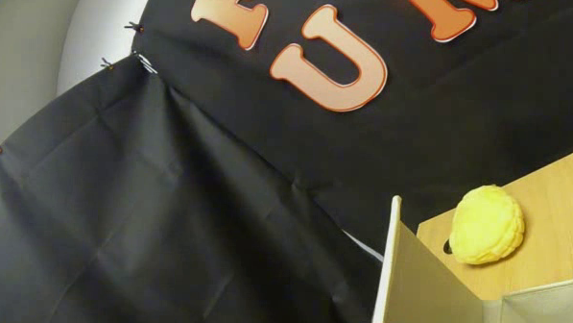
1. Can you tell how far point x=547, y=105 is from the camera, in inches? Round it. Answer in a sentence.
The range from the camera to point x=547, y=105 is 21 in.
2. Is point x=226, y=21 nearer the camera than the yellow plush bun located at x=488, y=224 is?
no
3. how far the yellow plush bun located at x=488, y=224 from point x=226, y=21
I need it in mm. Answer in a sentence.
The distance of the yellow plush bun located at x=488, y=224 from point x=226, y=21 is about 946 mm.
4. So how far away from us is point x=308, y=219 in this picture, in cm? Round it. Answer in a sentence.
Looking through the camera, point x=308, y=219 is about 106 cm away.
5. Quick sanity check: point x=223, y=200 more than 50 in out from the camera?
no
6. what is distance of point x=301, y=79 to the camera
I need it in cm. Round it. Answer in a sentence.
Measured from the camera, point x=301, y=79 is 88 cm away.
